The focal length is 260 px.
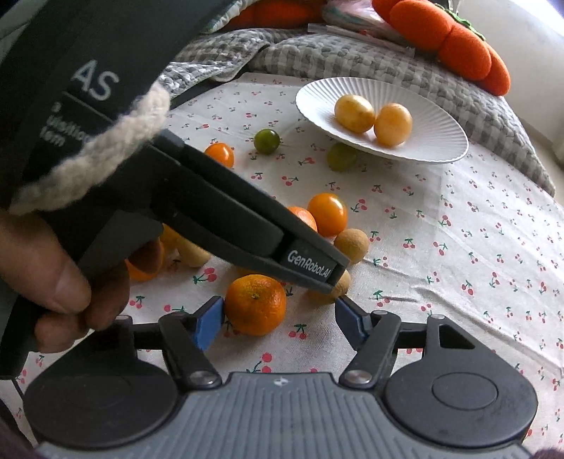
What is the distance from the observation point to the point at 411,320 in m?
0.161

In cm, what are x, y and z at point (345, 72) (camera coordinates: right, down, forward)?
(11.1, -28.0, 36.6)

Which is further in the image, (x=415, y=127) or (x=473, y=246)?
(x=415, y=127)

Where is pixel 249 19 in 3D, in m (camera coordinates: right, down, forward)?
(-0.075, -0.544, 0.474)

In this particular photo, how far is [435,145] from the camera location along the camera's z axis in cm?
24.8

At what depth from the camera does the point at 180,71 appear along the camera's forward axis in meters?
0.342

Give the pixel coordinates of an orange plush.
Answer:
(458, 39)

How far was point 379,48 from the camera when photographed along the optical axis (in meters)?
0.390

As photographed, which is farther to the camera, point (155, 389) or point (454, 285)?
point (454, 285)

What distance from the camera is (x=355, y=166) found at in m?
0.259

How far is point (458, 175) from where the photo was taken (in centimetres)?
25.9

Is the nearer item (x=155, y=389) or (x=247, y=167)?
(x=155, y=389)

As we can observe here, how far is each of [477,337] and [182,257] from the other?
0.236 m

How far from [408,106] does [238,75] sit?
1.049ft

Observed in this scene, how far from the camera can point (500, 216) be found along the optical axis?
0.227 m

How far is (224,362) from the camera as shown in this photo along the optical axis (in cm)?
14.7

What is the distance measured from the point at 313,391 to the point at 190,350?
38 mm

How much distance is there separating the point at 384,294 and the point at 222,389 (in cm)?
14.9
